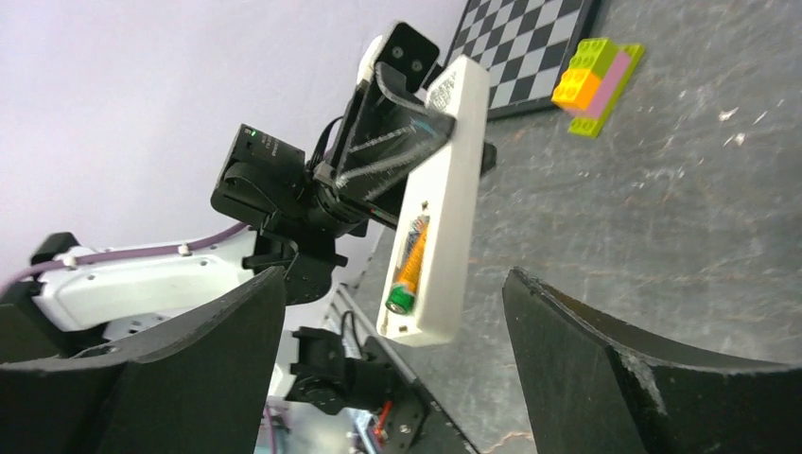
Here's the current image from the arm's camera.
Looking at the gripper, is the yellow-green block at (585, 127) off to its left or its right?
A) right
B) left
A
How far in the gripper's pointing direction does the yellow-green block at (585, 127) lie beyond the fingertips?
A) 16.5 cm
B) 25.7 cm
B
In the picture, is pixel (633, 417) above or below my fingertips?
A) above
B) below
B
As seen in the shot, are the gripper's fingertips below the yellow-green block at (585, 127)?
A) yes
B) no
A
